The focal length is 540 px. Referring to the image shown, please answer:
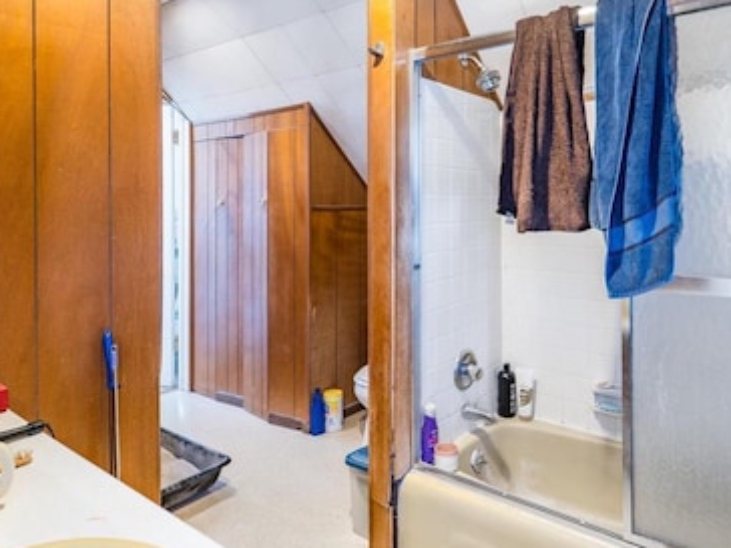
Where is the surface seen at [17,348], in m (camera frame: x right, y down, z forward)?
(-0.94, 0.20, 1.59)

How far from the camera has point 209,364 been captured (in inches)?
154

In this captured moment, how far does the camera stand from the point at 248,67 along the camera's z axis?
9.73 ft

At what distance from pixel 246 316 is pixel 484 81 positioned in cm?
226

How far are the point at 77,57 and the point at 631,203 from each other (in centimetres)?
161

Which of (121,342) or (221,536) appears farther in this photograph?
(221,536)

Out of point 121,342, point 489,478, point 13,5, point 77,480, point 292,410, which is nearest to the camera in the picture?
point 77,480

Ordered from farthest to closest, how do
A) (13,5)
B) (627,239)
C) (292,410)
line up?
(292,410) → (13,5) → (627,239)

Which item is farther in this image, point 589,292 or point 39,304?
point 589,292

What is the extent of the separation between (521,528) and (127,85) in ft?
5.99

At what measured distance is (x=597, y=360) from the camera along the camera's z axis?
221 cm

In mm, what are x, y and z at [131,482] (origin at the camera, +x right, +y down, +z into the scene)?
(-747, 675, 1882)

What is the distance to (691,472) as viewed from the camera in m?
1.38

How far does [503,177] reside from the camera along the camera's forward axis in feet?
5.18

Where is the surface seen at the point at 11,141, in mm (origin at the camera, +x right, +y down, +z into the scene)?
(-936, -361, 1529)

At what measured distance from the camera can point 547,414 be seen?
2.38 meters

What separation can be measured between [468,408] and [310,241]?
144cm

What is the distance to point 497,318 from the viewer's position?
2465mm

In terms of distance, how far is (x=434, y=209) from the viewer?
6.56ft

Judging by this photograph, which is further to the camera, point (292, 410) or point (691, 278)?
point (292, 410)

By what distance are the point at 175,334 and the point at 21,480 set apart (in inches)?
124

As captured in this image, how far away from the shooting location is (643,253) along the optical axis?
4.14ft

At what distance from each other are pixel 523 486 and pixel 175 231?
2.97m
